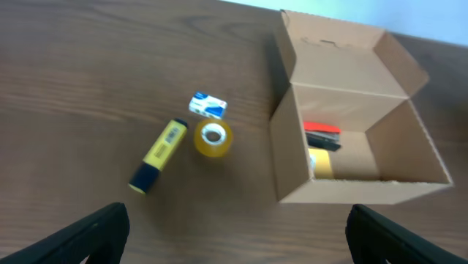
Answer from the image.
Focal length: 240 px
Question: In centimeters, how far is the yellow roll from the fingertips along x, y and z, given camera axes x right, y up, z backward? Positive values mean it lies in that axis's positive direction from the fingertips.
Answer: [-3.2, 3.2, -26.9]

Question: How far is the barcode label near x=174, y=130 from the closed-fingertip point along each camera axis (x right, y up, z backward)? Report x, y, z in centimeters, measured from the fingertips.
Answer: [-8.7, 3.5, -24.5]

